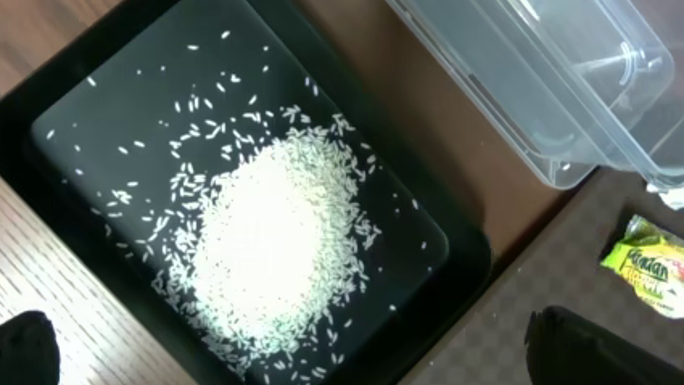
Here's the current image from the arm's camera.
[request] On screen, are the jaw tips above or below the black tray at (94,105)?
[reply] In the picture, the jaw tips are below the black tray at (94,105).
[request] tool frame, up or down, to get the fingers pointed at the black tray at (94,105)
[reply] The gripper should go down.
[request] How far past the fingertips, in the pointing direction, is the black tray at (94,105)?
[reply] Roughly 9.2 in ahead of the tips.
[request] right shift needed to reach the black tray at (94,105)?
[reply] No.
